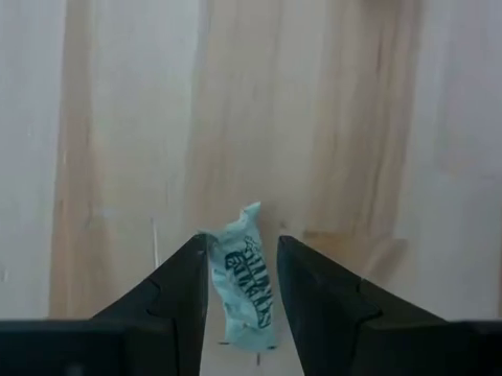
Q: Am I supposed to move up or down in my camera frame to point at the wrapper near (244, 281)?
A: down
